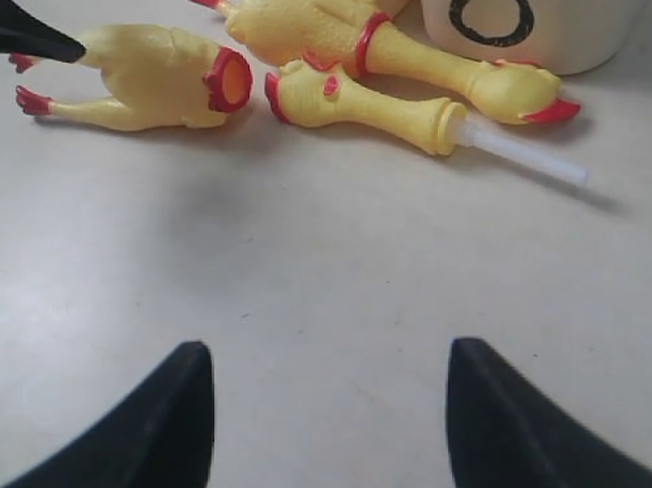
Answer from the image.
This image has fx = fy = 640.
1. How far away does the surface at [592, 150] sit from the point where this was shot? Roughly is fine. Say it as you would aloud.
Forty-four centimetres.
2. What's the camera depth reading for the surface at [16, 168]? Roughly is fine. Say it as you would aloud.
Fifty-five centimetres.
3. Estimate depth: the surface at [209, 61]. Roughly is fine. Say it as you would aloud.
Forty-seven centimetres.
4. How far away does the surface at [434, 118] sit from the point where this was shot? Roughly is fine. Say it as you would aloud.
Forty-four centimetres.
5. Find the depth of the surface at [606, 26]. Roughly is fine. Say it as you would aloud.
Forty-five centimetres.
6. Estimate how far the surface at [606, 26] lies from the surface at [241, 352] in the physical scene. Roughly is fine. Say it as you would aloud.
Thirty-four centimetres.
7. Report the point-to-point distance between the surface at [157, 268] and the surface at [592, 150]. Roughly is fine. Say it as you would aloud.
Thirty-one centimetres.
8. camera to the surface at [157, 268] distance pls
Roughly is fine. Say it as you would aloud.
Forty-six centimetres.
